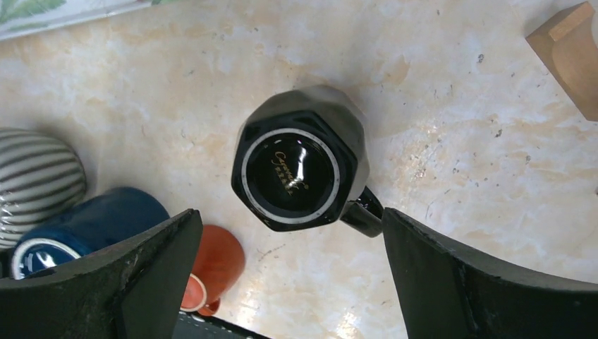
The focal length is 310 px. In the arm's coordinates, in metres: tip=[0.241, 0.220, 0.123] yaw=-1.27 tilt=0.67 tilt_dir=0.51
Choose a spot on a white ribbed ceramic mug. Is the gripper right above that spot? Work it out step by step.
White ribbed ceramic mug: pixel (42, 174)
Going straight down, the gripper lands at: (291, 213)
Gap right in the image ≈ -0.220 m
Gap up in the image ≈ -0.005 m, after correcting for the viewing angle (in raw pixels, the point is above the landing spot)
Image right, in the arm's axes = (cos(yaw), sin(yaw)) = (cos(-1.27), sin(-1.27)) = (0.296, -0.955)
Image up, in the arm's axes = (-sin(yaw), cos(yaw)) = (0.955, 0.296)
Move = gap right · image right + gap up · image up = -0.220 · (0.296, -0.955) + (-0.005) · (0.955, 0.296) = (-0.070, 0.209) m
Goal = tip + move = (0.241, 0.220) + (-0.070, 0.209) = (0.171, 0.429) m
Distance to move = √((-0.070)² + 0.209²) = 0.220 m
Lined up (within 0.02 m)? 0.220 ≥ 0.02, so no
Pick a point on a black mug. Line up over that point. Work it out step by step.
Black mug: pixel (302, 166)
Going straight down, the gripper lands at: (291, 213)
Gap right in the image ≈ 0.005 m
Gap up in the image ≈ 0.024 m
Image right, in the arm's axes = (cos(yaw), sin(yaw)) = (cos(-1.27), sin(-1.27)) = (0.296, -0.955)
Image up, in the arm's axes = (-sin(yaw), cos(yaw)) = (0.955, 0.296)
Move = gap right · image right + gap up · image up = 0.005 · (0.296, -0.955) + 0.024 · (0.955, 0.296) = (0.024, 0.002) m
Goal = tip + move = (0.241, 0.220) + (0.024, 0.002) = (0.265, 0.222) m
Distance to move = √(0.024² + 0.002²) = 0.024 m
Lined up before the move (within 0.02 m)? 0.024 ≥ 0.02, so no
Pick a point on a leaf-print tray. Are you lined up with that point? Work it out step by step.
Leaf-print tray: pixel (29, 17)
Going straight down, the gripper lands at: (291, 213)
Gap right in the image ≈ -0.243 m
Gap up in the image ≈ 0.122 m
Image right, in the arm's axes = (cos(yaw), sin(yaw)) = (cos(-1.27), sin(-1.27)) = (0.296, -0.955)
Image up, in the arm's axes = (-sin(yaw), cos(yaw)) = (0.955, 0.296)
Move = gap right · image right + gap up · image up = -0.243 · (0.296, -0.955) + 0.122 · (0.955, 0.296) = (0.045, 0.268) m
Goal = tip + move = (0.241, 0.220) + (0.045, 0.268) = (0.286, 0.488) m
Distance to move = √(0.045² + 0.268²) = 0.272 m
Lined up (within 0.02 m)? 0.272 ≥ 0.02, so no
